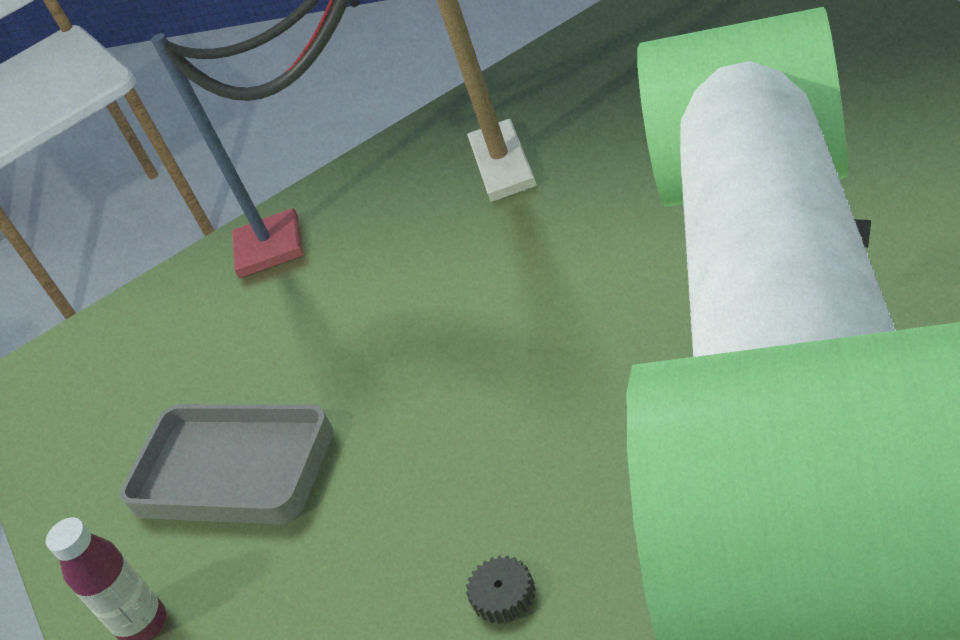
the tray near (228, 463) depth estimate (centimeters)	110
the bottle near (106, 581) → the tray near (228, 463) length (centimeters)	19
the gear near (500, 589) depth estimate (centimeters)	90
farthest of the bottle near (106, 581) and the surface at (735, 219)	bottle near (106, 581)
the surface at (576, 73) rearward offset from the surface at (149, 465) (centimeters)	27
